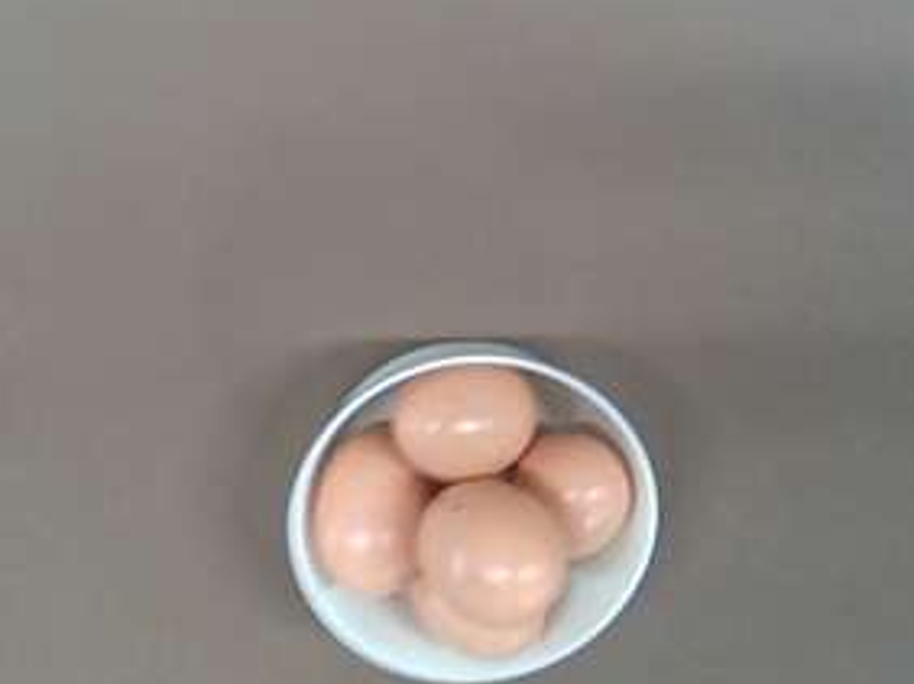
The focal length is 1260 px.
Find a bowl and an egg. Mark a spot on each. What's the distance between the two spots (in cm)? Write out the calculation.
Bowl: pixel (374, 627), depth ≈ 42.4 cm
Egg: pixel (461, 416), depth ≈ 39.4 cm
Difference in the image plane ≈ 7.9 cm
Depth difference = 42.4 - 39.4 = 3.0 cm
Distance = √(difference in the image plane² + depth difference²) = √(7.9² + 3.0²) = 8.5 cm
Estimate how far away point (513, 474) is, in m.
0.416
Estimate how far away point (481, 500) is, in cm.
38.3
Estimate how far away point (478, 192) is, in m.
0.421
